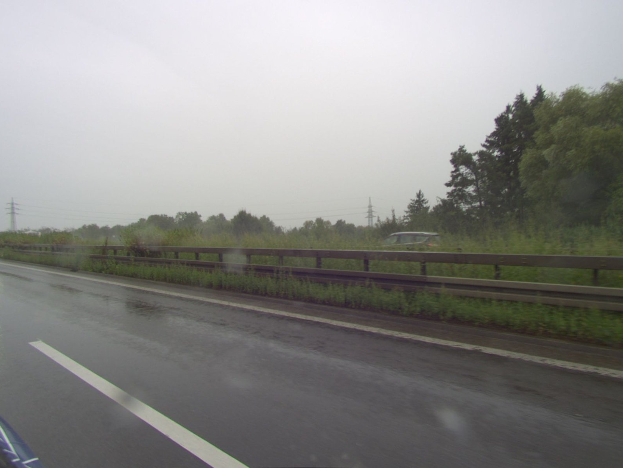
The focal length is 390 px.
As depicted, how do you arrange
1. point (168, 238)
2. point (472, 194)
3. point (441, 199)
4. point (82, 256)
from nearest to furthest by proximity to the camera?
point (168, 238) → point (82, 256) → point (472, 194) → point (441, 199)

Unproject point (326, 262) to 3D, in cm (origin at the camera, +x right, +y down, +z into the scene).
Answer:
(35, 66, 924)

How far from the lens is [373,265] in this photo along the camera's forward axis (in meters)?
9.71

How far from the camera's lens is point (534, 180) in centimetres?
3362

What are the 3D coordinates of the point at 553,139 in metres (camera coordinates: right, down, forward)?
(20.03, -7.60, 32.38)

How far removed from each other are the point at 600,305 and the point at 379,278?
138 inches

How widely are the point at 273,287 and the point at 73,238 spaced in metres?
16.9

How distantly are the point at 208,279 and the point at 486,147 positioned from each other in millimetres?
47702

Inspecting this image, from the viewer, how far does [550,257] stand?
5.98 m

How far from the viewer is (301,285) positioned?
29.9 feet

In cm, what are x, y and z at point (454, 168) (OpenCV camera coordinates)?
(1693, -758, 4633)

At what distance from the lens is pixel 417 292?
7.27 m

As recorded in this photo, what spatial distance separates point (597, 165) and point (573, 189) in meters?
2.58

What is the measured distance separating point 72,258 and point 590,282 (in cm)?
2055

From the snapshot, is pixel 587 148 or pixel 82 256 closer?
pixel 82 256

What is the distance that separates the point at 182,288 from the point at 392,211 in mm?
26886

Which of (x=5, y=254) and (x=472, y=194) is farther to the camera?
(x=472, y=194)

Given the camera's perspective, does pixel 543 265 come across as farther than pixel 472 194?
No

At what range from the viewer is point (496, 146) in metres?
50.1

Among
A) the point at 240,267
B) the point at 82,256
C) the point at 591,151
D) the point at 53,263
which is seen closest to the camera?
the point at 240,267

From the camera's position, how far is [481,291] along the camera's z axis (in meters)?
6.28

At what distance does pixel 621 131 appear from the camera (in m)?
26.2

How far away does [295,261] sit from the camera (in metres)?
10.0
